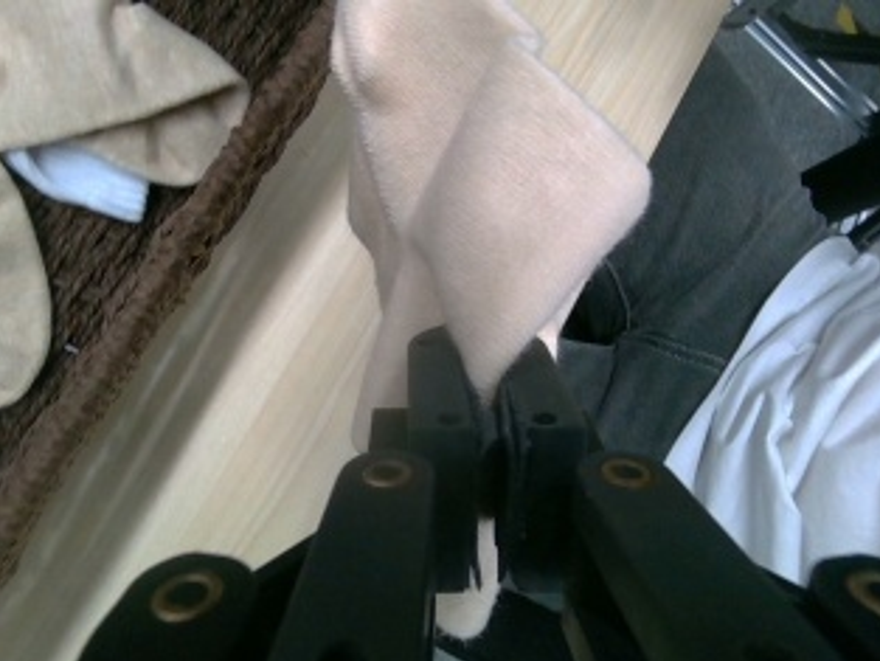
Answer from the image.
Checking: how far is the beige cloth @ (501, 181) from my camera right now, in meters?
Looks like 0.097 m.

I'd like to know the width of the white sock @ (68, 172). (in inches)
That'd be about 0.8 in.

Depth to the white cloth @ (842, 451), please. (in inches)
The depth is 13.2 in.

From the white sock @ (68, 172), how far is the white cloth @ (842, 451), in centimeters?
Around 40.1 cm.

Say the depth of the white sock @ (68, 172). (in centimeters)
22.0 cm, roughly.

